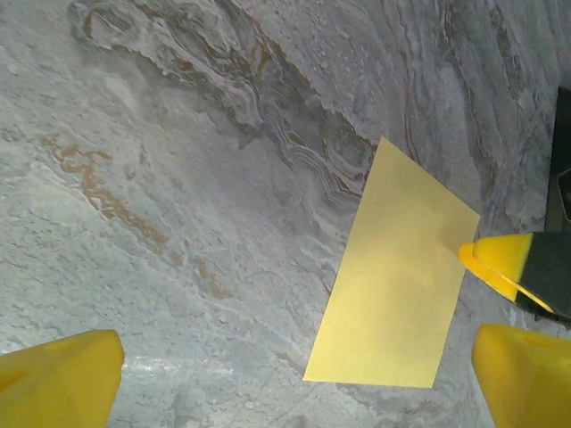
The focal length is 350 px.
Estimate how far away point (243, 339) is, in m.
0.22
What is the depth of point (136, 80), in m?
0.17
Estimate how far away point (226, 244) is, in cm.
20.7
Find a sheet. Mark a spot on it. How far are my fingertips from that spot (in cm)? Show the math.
Where the fingertips would meet: at (294, 346), depth ≈ 9.3 cm
Sheet: at (401, 285), depth ≈ 31.9 cm
Ahead = object depth − fingertip depth = 31.9 − 9.3 = 22.6 cm
Right of the fingertips ≈ 10.1 cm
Down from the fingertips ≈ 3.0 cm
Straight-line distance = √(ahead² + right² + down²) = √(22.6² + 10.1² + 3.0²) = 24.9 cm
